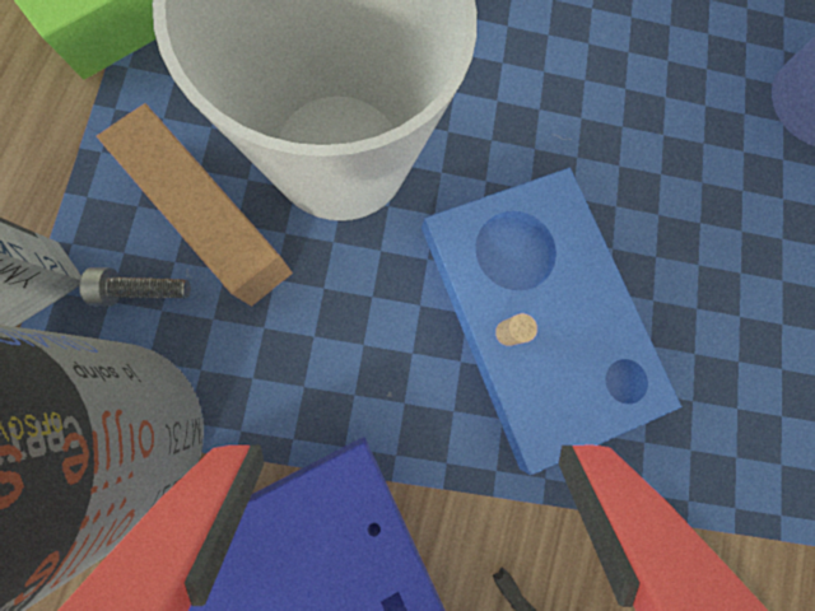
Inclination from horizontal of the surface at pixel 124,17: 90 deg
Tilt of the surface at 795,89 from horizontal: 82 deg
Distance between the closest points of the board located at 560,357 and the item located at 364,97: 0.7 inches
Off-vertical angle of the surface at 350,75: 10 deg
